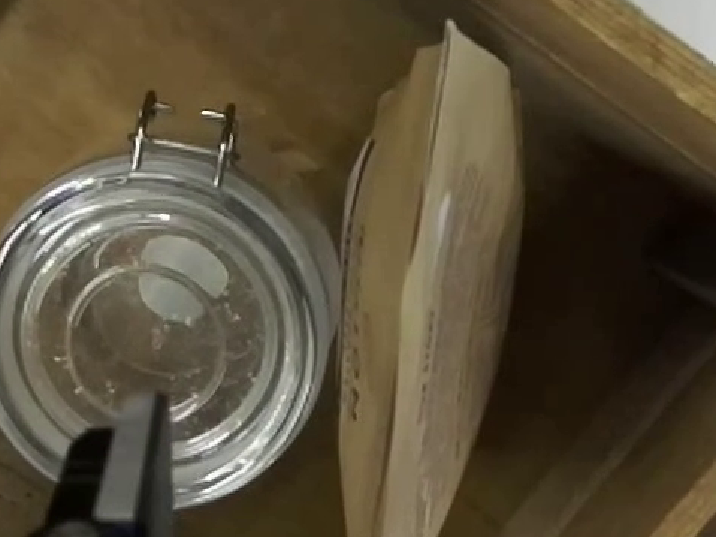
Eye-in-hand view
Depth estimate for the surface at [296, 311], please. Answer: 266 millimeters
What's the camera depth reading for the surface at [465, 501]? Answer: 381 millimeters
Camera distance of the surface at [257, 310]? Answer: 264 millimeters
